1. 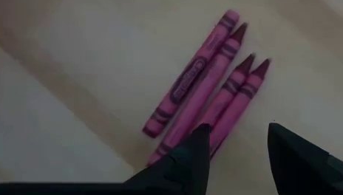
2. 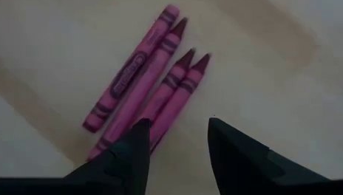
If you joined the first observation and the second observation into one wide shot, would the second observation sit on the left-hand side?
No.

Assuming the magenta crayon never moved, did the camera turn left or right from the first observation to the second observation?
Right.

